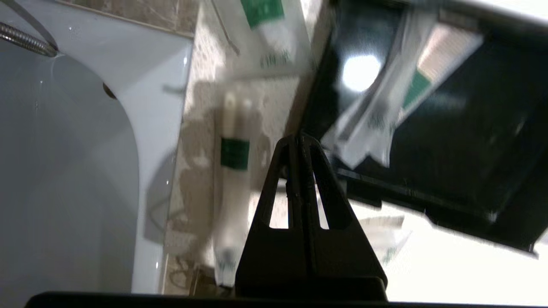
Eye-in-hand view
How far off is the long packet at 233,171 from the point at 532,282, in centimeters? 31.7 centimeters
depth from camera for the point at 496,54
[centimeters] 22.2 centimeters
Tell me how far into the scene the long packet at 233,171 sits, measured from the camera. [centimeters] 26.4 centimeters
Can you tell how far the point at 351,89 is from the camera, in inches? 9.3 inches
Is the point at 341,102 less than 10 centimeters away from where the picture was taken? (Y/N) N
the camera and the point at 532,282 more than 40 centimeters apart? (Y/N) N
